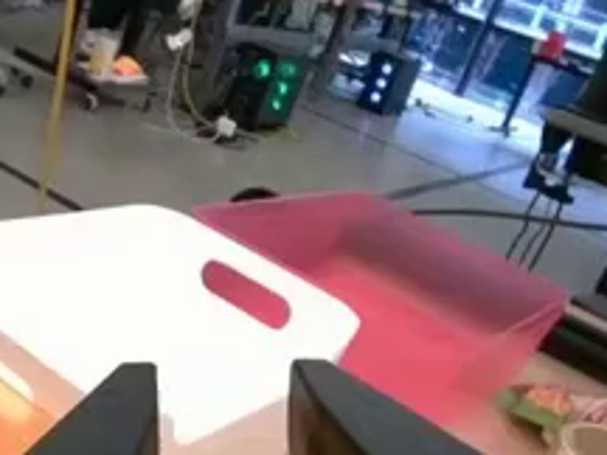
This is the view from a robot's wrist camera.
<question>Let me know whether point (341, 397) is farther from the camera than 0.2 m.</question>
<answer>no</answer>
<question>From the camera's point of view, is point (91, 195) or point (375, 77) farther away?</question>
<answer>point (375, 77)</answer>
<question>how far between point (1, 403) and point (240, 144)
A rough figure will do.</question>
<answer>4.2 m</answer>
<question>Depth reading at point (307, 369)? A rough figure will do.</question>
<answer>0.1 m</answer>
<question>Kindly provide the distance between point (375, 77) and point (341, 397). A rough figure will do.</question>
<answer>5.6 m</answer>
<question>Tell me which of point (1, 403) and point (240, 144) sits nearer to the lens.</question>
<answer>point (1, 403)</answer>
<question>How far from the camera would you say point (566, 181) is? A rough figure will do.</question>
<answer>1.2 m</answer>
